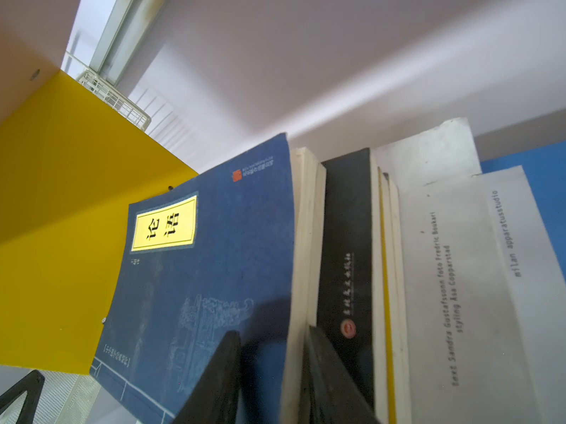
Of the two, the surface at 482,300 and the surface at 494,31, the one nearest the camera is the surface at 482,300.
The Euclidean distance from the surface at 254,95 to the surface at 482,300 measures 0.292 meters.
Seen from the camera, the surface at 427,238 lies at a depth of 0.132 meters.
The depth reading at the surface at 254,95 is 0.305 meters.
